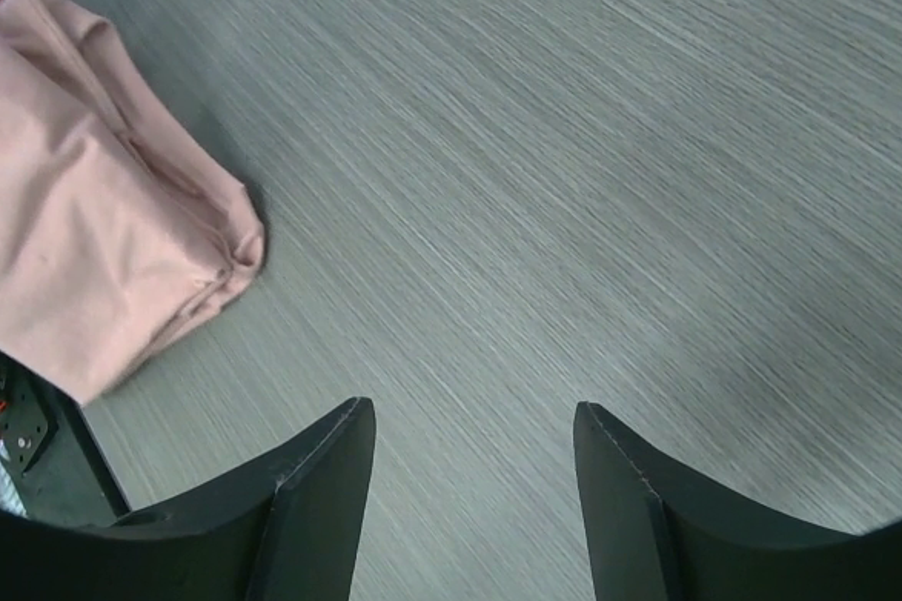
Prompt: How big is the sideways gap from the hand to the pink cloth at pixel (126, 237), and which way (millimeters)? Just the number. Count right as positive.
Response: -234

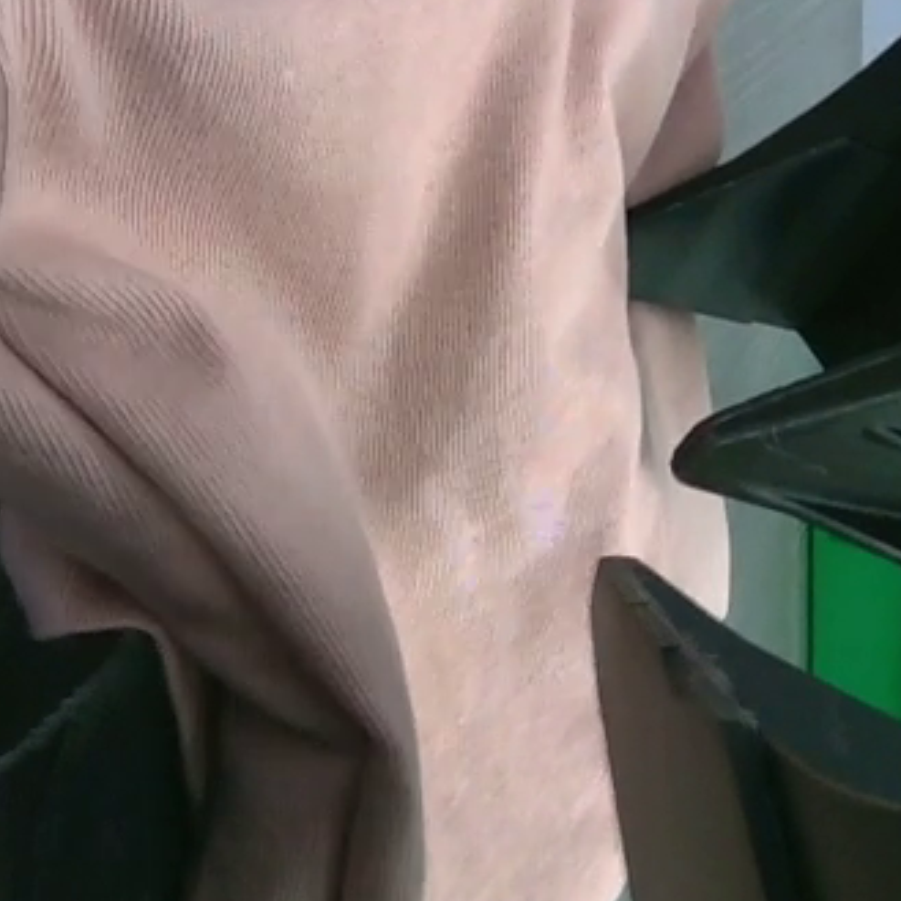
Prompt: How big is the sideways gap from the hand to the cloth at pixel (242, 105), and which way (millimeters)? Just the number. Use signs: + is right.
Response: -15

